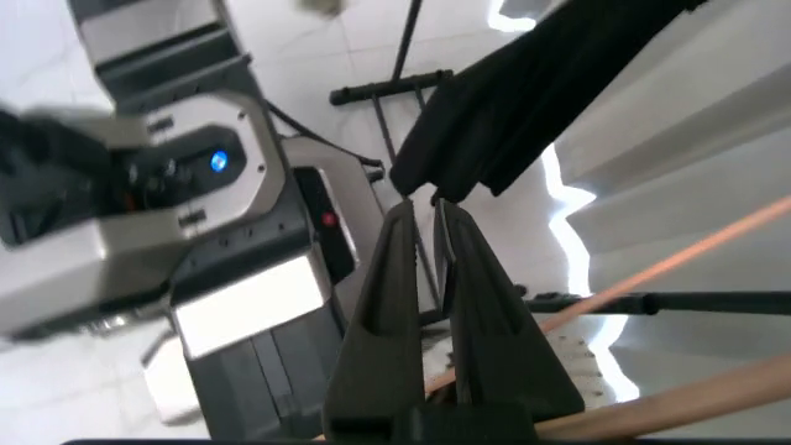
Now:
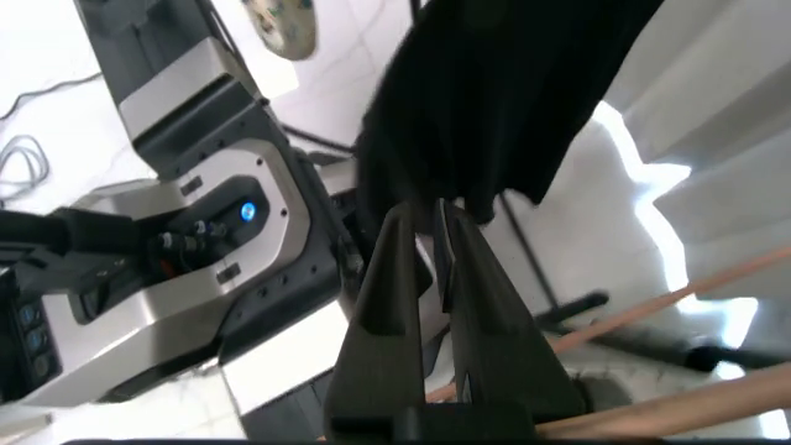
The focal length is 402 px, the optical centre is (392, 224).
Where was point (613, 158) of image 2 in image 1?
[541, 174]
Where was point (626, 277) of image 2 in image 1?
[537, 279]
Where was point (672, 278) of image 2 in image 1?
[574, 281]
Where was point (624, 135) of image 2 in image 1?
[552, 158]
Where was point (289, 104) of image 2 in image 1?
hidden
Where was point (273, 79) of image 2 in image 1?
hidden
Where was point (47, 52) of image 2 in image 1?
out of view
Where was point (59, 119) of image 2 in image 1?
out of view
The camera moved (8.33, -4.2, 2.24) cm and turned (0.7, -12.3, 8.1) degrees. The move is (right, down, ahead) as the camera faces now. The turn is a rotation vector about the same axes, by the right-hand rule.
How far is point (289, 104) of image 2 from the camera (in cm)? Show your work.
Match in image 1: hidden, so can't triangulate
Estimated depth ≈ 129.8 cm
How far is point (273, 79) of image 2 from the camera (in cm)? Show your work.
Match in image 1: hidden, so can't triangulate
Estimated depth ≈ 132.5 cm
